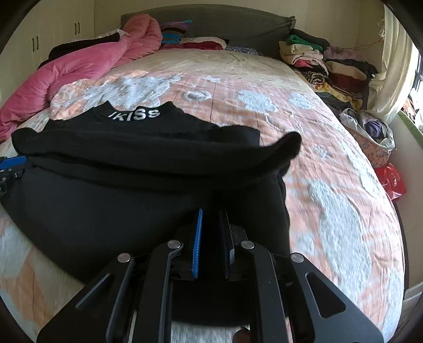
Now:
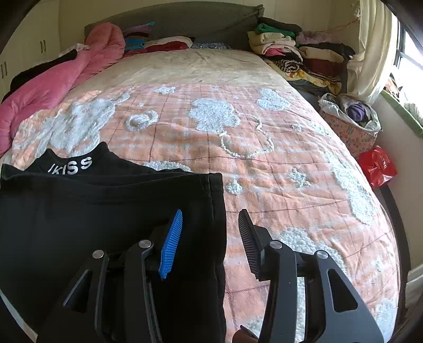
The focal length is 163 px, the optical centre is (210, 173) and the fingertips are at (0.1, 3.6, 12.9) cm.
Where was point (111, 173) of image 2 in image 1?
[179, 123]
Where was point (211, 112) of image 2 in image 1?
[254, 99]
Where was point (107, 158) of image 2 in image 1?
[175, 112]
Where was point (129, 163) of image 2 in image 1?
[196, 118]
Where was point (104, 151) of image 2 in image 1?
[171, 107]
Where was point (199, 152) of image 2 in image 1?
[250, 122]
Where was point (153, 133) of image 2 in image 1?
[210, 105]
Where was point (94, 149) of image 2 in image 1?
[160, 105]
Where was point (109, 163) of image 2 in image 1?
[177, 116]
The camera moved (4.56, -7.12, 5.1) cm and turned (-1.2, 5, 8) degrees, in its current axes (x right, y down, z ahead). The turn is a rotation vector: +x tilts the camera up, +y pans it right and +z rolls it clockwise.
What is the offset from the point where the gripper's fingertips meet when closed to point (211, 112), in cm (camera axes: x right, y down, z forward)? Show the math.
Match in image 1: (254, 99)
Lens distortion: too large to triangulate
Depth ≈ 29.0 cm
Right of the camera ≈ 0.2 cm
Down from the camera ≈ -11.5 cm
From the fingertips = (right, down, depth) - fingertips = (0.2, -11.5, 29.0) - (0.1, 3.6, 12.9) = (0.1, -15.1, 16.1) cm
Between the fingers? no
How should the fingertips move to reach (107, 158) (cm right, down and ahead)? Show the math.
Match in image 1: (175, 112)
Lens distortion: too large to triangulate
Depth ≈ 17.6 cm
Right of the camera ≈ -13.0 cm
Down from the camera ≈ -1.8 cm
From the fingertips = (right, down, depth) - fingertips = (-13.0, -1.8, 17.6) - (0.1, 3.6, 12.9) = (-13.1, -5.4, 4.7) cm
Between the fingers? no
